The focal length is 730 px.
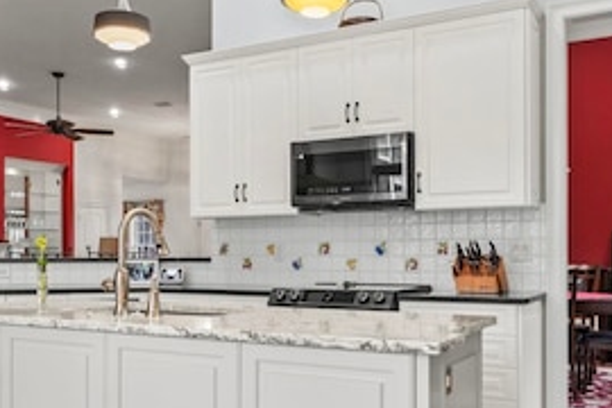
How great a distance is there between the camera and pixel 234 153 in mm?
4490

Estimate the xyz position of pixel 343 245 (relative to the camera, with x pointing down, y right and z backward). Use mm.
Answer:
(261, 223, -4421)

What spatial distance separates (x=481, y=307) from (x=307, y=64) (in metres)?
1.71

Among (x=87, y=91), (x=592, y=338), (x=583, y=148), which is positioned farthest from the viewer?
(x=87, y=91)

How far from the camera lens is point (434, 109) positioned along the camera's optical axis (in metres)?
3.85

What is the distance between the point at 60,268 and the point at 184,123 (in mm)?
7809

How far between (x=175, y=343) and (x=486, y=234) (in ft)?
7.91

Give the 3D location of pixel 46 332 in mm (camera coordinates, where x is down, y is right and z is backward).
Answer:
(412, -834, -2284)

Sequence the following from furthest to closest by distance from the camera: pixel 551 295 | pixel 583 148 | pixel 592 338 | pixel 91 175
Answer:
pixel 91 175
pixel 583 148
pixel 592 338
pixel 551 295

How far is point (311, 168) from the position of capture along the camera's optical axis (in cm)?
418

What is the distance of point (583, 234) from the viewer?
721 centimetres

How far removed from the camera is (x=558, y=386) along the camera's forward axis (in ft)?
12.4

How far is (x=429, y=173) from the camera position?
12.7 ft

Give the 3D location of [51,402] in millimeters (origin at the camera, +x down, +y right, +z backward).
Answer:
(632, -811, -2251)

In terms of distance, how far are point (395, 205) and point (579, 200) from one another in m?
4.00

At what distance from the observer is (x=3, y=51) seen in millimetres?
7924

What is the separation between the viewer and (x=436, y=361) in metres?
1.73

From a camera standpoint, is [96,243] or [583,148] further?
[96,243]

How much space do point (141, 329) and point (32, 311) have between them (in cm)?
67

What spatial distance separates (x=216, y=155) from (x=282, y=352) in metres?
2.83

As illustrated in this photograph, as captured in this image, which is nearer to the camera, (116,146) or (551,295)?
(551,295)

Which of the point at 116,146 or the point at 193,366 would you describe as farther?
the point at 116,146

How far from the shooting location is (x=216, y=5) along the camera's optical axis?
16.1ft
